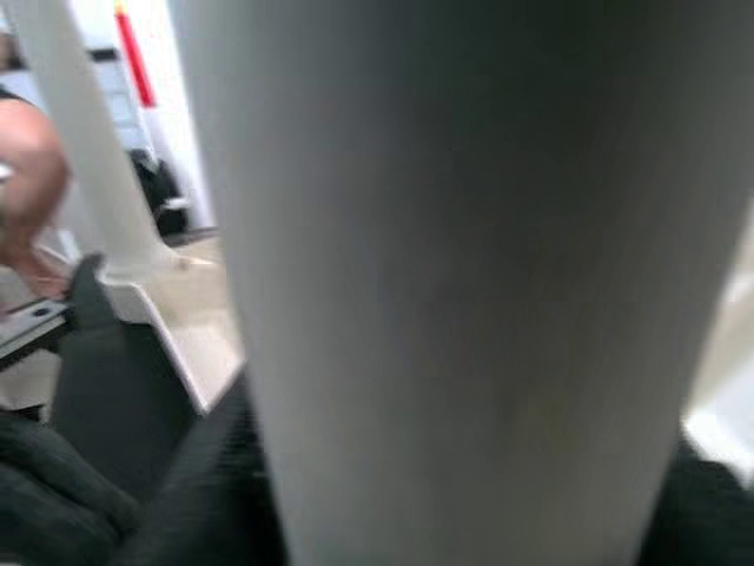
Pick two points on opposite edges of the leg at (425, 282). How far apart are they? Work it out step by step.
Real size ≈ 5.7 cm
Endpoints: (231, 282), (723, 282)
Size in the image = 723 - 231 = 492 px
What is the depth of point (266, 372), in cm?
6.1
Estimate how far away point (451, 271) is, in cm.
4.7
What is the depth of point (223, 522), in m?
0.060
